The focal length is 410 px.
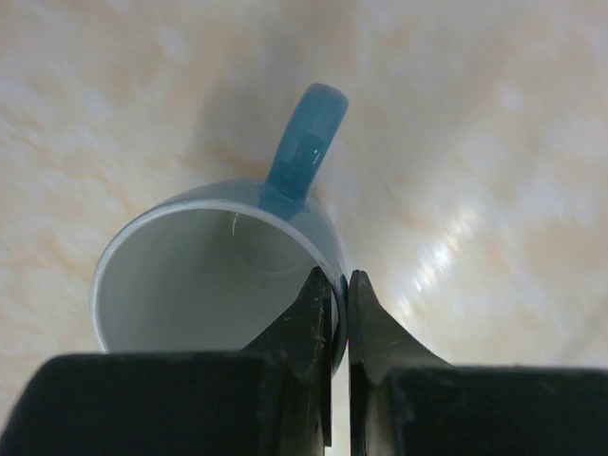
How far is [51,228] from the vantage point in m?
0.24

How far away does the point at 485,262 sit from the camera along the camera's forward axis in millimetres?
238

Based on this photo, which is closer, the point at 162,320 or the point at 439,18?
the point at 162,320

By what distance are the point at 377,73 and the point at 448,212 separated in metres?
0.09

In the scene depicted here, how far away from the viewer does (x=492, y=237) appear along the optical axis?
0.23 meters

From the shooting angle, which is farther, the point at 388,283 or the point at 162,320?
the point at 388,283

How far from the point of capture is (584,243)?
0.23 meters

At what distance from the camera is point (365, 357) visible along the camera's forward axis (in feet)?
0.24

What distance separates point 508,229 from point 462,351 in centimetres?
8.7

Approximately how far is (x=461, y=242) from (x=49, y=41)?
0.785 feet

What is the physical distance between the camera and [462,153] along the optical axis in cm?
21.7

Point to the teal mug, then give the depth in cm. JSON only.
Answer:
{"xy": [207, 286], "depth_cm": 19.5}

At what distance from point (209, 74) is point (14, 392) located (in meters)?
0.25

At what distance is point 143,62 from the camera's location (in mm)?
210

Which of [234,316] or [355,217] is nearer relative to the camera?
[234,316]

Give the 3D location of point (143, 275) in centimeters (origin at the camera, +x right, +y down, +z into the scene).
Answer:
(-5.8, 1.7, 15.5)

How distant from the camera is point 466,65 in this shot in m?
0.20

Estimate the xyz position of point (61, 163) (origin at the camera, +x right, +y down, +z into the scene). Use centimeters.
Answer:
(-13.0, -3.4, 23.1)
